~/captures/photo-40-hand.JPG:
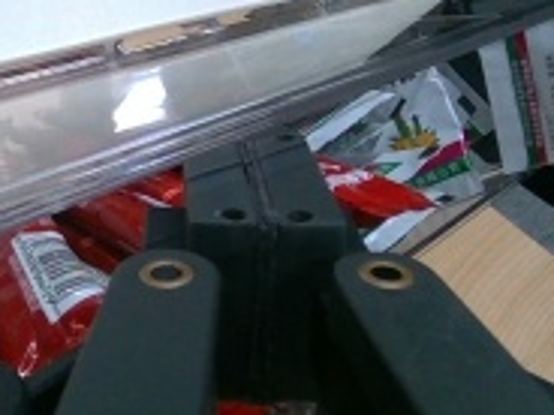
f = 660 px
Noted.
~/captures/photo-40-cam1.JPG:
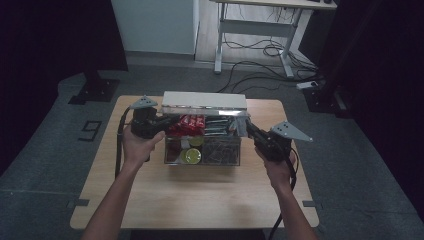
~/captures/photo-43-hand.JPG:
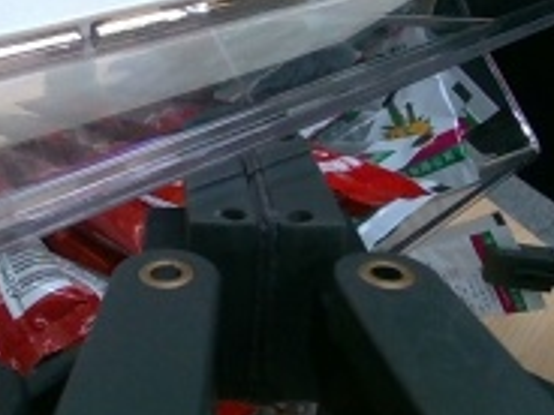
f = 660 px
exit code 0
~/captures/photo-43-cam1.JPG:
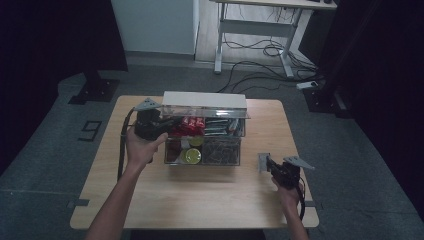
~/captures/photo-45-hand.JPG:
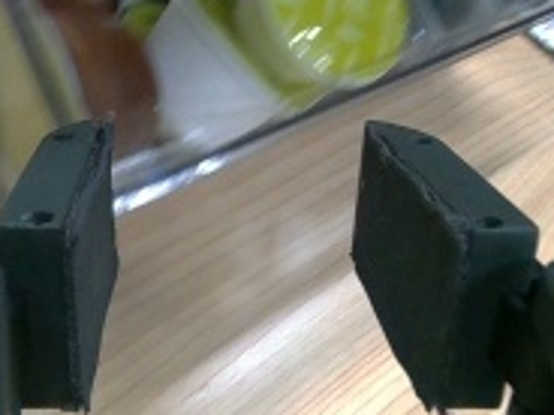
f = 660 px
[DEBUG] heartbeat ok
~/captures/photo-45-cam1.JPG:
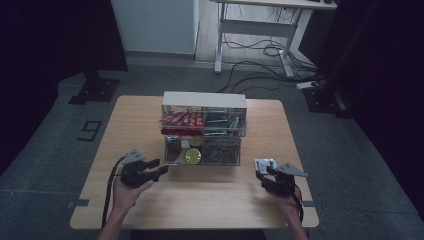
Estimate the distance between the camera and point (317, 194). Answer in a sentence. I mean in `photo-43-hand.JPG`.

Point (317, 194) has a depth from the camera of 3.9 inches.

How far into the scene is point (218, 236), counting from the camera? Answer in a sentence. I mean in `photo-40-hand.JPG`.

Seen from the camera, point (218, 236) lies at a depth of 3.5 inches.

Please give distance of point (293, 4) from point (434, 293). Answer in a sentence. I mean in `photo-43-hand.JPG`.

Measured in 3D, the distance from point (293, 4) to point (434, 293) is 6.1 inches.

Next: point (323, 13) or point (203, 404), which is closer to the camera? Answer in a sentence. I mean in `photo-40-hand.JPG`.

Of point (323, 13) and point (203, 404), nearest the camera position is point (203, 404).

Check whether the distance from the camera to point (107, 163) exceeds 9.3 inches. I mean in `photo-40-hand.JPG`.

No

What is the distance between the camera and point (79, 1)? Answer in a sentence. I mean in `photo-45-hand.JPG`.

Looking through the camera, point (79, 1) is about 6.8 inches away.

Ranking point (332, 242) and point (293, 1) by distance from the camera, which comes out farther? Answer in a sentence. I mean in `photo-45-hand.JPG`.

Checking point (332, 242) against point (293, 1), the farther from the camera turns out to be point (332, 242).

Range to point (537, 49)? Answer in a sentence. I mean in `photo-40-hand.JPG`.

Point (537, 49) lies at roughly 9.4 inches from the camera.

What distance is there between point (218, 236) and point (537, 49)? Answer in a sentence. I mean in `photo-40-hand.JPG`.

Point (537, 49) lies at a distance from point (218, 236) of about 7.4 inches.

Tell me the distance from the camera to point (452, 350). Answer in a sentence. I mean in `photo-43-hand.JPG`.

The distance between the camera and point (452, 350) comes out to 2.6 inches.

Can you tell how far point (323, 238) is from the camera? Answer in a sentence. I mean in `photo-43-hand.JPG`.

Point (323, 238) appears at a camera distance of 3.6 inches.

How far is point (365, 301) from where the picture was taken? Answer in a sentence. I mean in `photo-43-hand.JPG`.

The camera is separated from point (365, 301) by 2.9 inches.

